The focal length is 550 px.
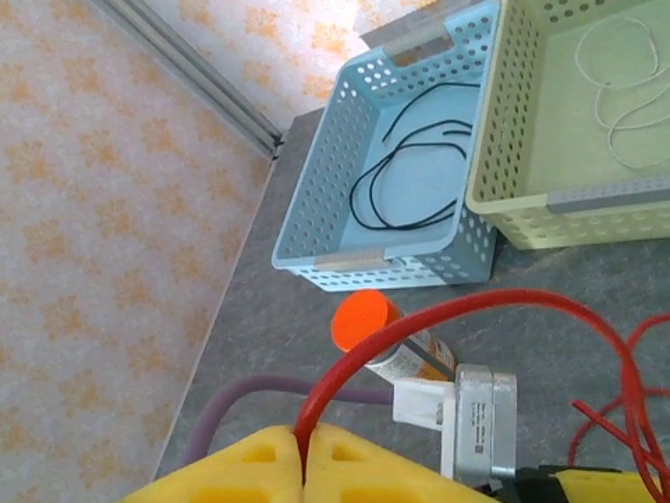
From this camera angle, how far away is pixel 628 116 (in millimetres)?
479

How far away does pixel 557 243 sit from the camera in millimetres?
451

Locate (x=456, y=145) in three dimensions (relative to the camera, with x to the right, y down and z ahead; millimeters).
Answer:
(129, -114, 591)

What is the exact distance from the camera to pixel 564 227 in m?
0.425

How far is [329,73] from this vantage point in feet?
2.499

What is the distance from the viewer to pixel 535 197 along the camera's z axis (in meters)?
0.395

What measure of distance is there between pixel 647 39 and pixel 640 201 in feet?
0.784

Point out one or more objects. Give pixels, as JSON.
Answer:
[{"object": "thin white cord", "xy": [651, 74]}, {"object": "red cable", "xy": [442, 308]}]

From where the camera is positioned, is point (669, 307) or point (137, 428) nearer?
point (669, 307)

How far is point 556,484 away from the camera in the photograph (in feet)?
0.859

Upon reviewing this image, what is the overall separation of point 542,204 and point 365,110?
0.354 meters

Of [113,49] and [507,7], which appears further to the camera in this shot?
[113,49]

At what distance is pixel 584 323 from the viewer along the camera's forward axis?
16.33 inches

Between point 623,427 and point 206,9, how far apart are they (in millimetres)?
669

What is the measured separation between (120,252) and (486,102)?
491mm

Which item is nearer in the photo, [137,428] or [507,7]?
[507,7]

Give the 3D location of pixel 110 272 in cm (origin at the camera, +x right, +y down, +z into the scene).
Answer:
(-29.2, 2.7, 69.3)

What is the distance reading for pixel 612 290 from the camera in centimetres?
41.5
